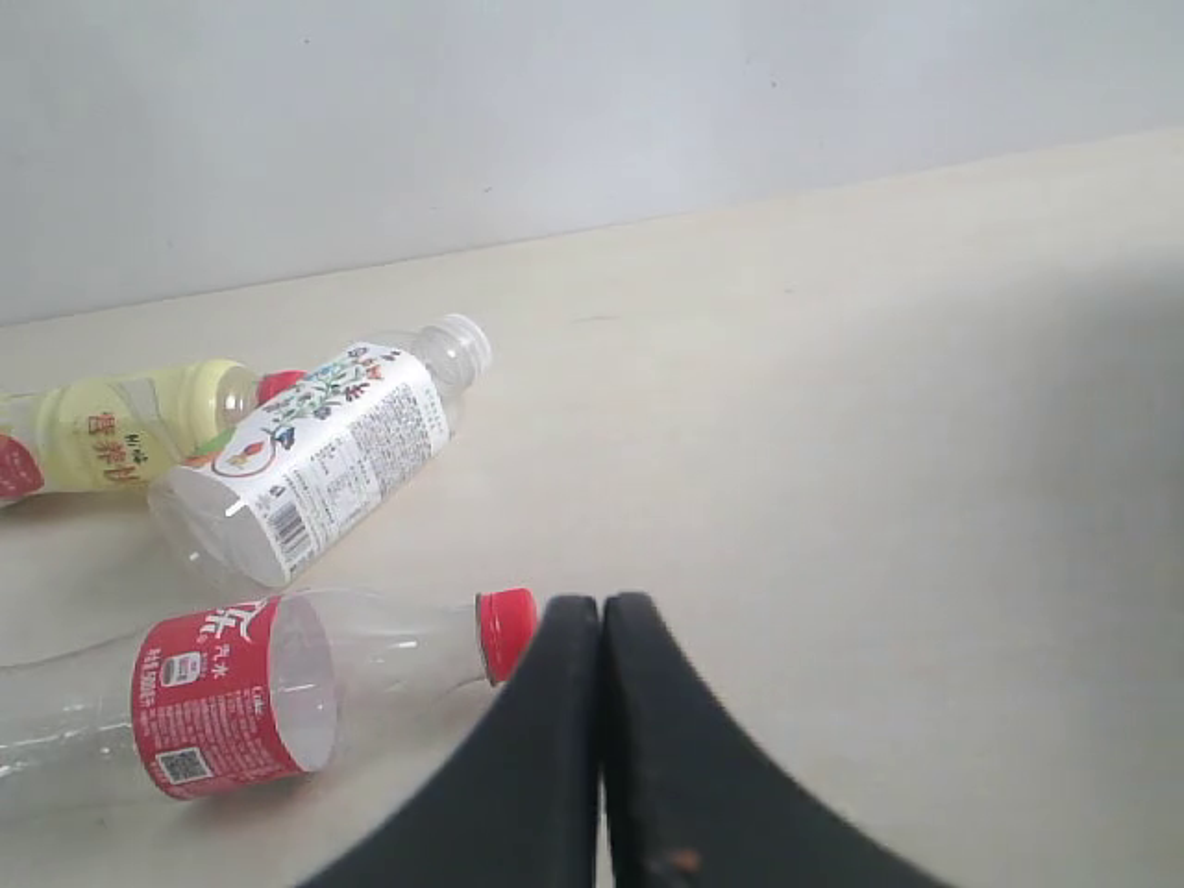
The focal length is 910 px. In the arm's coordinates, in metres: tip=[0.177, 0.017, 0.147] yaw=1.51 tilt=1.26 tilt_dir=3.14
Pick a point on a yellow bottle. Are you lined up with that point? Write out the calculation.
Yellow bottle: pixel (111, 426)
Where the gripper would land, going straight down: below the picture
Error right in the picture ≈ -0.258 m
Error up in the picture ≈ 0.269 m
Picture right, in the arm's axes = (cos(yaw), sin(yaw)) = (cos(1.51), sin(1.51)) = (0.061, 0.998)
Picture up, in the arm's axes = (-sin(yaw), cos(yaw)) = (-0.998, 0.061)
Move = error right × picture right + error up × picture up = -0.258 × (0.061, 0.998) + 0.269 × (-0.998, 0.061) = (-0.284, -0.241) m
New position = tip + move = (0.177, 0.017) + (-0.284, -0.241) = (-0.107, -0.224) m
Distance to move = √((-0.284)² + (-0.241)²) = 0.372 m
Lined up (within 0.02 m)? 0.372 ≥ 0.02, so no
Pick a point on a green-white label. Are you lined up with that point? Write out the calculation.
Green-white label: pixel (317, 465)
Where the gripper would land, going straight down: below the picture
Error right in the picture ≈ -0.139 m
Error up in the picture ≈ 0.212 m
Picture right, in the arm's axes = (cos(yaw), sin(yaw)) = (cos(1.51), sin(1.51)) = (0.061, 0.998)
Picture up, in the arm's axes = (-sin(yaw), cos(yaw)) = (-0.998, 0.061)
Move = error right × picture right + error up × picture up = -0.139 × (0.061, 0.998) + 0.212 × (-0.998, 0.061) = (-0.220, -0.126) m
New position = tip + move = (0.177, 0.017) + (-0.220, -0.126) = (-0.043, -0.109) m
Distance to move = √((-0.220)² + (-0.126)²) = 0.254 m
Lined up (within 0.02 m)? 0.254 ≥ 0.02, so no
